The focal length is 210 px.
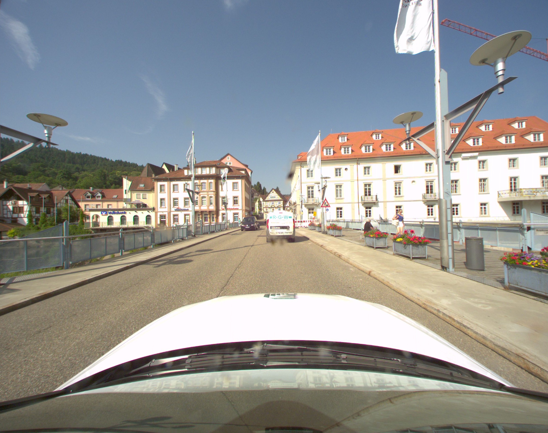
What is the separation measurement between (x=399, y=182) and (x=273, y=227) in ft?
91.8

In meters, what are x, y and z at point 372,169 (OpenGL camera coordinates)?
(14.94, 7.15, -32.25)

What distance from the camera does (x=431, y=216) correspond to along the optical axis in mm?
30866

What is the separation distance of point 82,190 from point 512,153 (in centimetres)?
11031

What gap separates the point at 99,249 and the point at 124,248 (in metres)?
1.25

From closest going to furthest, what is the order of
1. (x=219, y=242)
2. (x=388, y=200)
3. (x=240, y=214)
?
1. (x=219, y=242)
2. (x=388, y=200)
3. (x=240, y=214)

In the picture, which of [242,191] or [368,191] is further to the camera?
[242,191]

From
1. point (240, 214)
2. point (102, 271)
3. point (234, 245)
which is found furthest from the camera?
point (240, 214)

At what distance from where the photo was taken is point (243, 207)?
1706 inches

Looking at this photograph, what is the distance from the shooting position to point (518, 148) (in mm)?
29113

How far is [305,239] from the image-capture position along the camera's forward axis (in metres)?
13.6

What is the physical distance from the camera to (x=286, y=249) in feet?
30.9

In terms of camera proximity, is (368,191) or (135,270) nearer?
(135,270)

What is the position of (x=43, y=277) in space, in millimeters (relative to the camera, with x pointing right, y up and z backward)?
(-6195, -1625, -5413)

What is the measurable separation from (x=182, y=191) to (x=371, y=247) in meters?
43.2

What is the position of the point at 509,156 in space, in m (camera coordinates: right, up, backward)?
(33.55, 8.36, -29.68)

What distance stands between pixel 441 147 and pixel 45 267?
37.2ft

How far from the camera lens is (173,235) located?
43.6 ft

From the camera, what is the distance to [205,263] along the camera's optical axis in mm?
6830

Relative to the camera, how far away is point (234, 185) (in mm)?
48433

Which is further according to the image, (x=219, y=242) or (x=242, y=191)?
(x=242, y=191)

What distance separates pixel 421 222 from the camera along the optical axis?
102 ft

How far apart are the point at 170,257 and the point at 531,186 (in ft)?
151
